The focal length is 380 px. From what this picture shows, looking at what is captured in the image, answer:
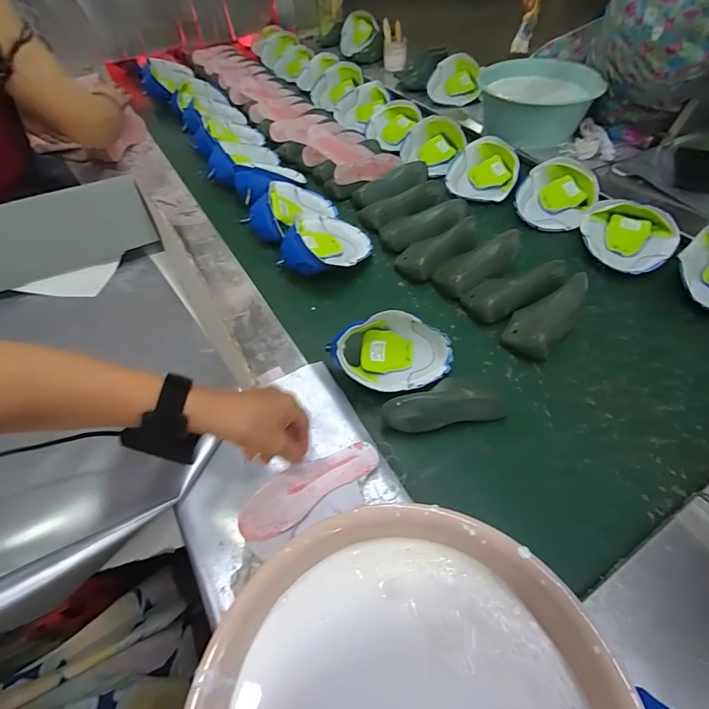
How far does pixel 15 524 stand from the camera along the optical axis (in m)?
0.46

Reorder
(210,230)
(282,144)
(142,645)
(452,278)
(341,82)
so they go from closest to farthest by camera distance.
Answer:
(142,645) < (452,278) < (210,230) < (282,144) < (341,82)

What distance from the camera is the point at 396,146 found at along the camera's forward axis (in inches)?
41.40

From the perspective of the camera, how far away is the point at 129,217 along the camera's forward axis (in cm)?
73.5

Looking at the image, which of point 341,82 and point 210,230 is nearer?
point 210,230

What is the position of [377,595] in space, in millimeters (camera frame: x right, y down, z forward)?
(20, 210, 335)

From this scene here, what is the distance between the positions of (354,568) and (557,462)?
1.085 ft

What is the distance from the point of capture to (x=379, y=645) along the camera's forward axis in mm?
321

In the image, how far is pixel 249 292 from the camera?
0.71m

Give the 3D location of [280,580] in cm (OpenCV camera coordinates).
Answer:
(-6.3, 19.0, 32.3)

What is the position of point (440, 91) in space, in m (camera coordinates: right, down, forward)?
(0.287, -0.882, 1.286)

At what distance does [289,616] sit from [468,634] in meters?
0.15

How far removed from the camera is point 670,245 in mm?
745

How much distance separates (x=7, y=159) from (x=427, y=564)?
3.259 feet

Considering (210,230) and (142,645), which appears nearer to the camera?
(142,645)

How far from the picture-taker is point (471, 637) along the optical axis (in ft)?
1.04

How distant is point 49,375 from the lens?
11.26 inches

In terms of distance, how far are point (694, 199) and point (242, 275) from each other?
1.00 meters

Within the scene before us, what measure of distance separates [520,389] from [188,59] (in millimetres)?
1841

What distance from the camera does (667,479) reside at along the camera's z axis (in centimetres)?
50.0

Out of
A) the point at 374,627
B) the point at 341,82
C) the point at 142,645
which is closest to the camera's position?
the point at 374,627

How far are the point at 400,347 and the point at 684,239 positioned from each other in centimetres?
62.7

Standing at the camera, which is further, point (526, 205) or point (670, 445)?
point (526, 205)
